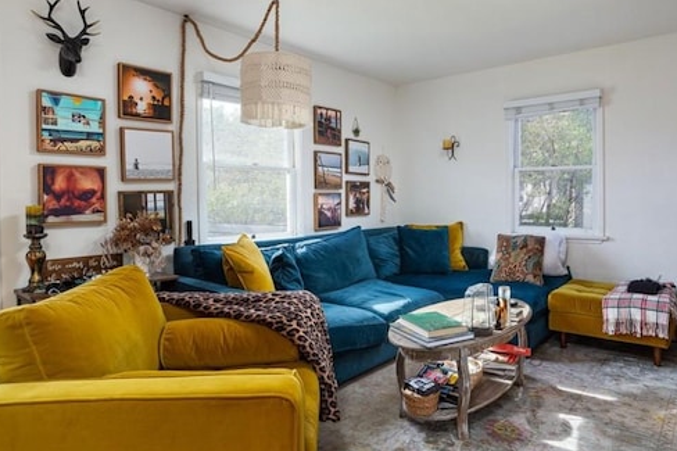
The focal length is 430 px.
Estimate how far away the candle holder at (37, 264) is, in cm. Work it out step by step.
Endpoints: (34, 233), (35, 290)
Physical size ≈ 30.1 cm
Size in the image = sqrt((35 - 34)^2 + (290 - 233)^2) = 57 px
Distance from the camera = focal length * physical size / size in the image = 430 * 30.1 / 57 = 227.1 cm
